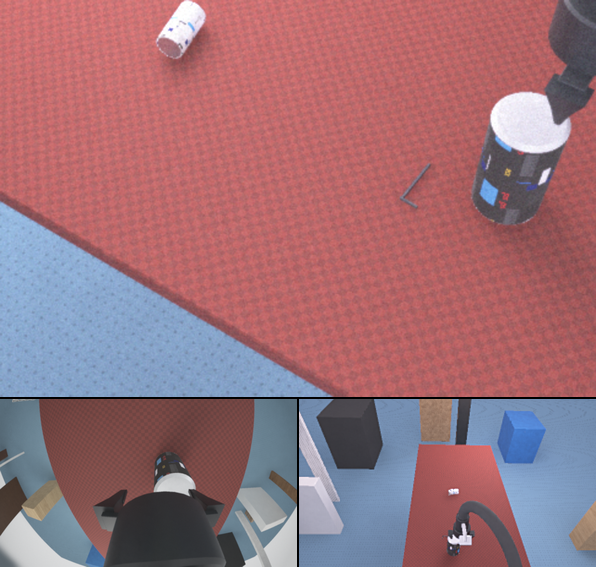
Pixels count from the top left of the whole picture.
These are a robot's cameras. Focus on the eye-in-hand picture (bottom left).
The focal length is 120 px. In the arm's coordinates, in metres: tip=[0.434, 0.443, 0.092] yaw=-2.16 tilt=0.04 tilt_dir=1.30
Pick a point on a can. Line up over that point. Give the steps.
Can: at (171, 474)
Going straight down, the gripper lands at: (157, 455)
Gap right in the picture ≈ 0.019 m
Gap up in the picture ≈ 0.008 m (measured in the arm's xy plane; from this camera angle, the point appears below the landing spot)
Picture right, in the arm's axes = (cos(yaw), sin(yaw)) = (cos(-2.16), sin(-2.16)) = (-0.556, -0.831)
Picture up, in the arm's axes = (-sin(yaw), cos(yaw)) = (0.831, -0.556)
Move = gap right · picture right + gap up · picture up = 0.019 · (-0.556, -0.831) + 0.008 · (0.831, -0.556) = (-0.004, -0.020) m
Goal = tip + move = (0.434, 0.443) + (-0.004, -0.020) = (0.430, 0.423) m
Length of the move = √((-0.004)² + (-0.020)²) = 0.02040 m
Already lined up (within 0.02 m)? 0.02040 ≥ 0.02, so no
